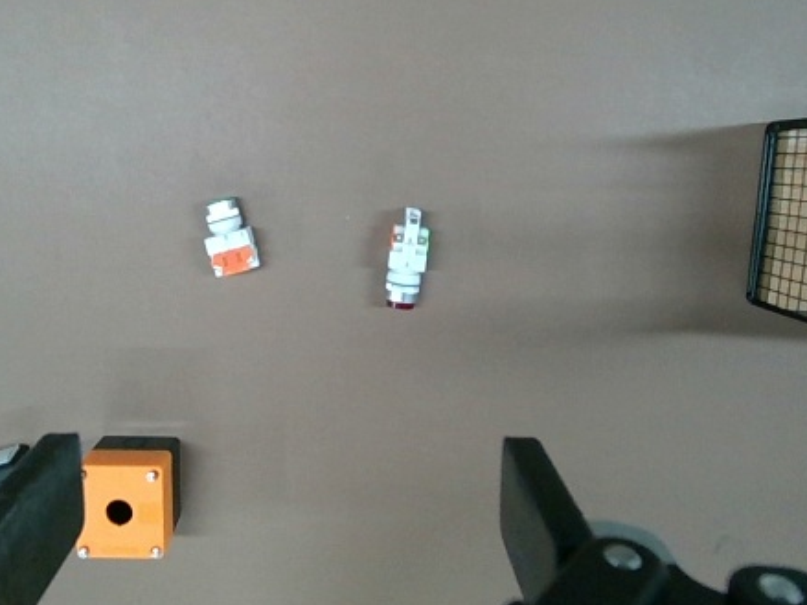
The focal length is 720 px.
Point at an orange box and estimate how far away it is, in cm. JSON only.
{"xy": [129, 499], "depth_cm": 57.1}
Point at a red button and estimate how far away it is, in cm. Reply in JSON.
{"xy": [407, 260], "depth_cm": 57.9}
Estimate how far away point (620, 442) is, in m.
0.627
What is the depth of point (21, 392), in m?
0.627
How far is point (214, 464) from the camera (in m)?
0.632
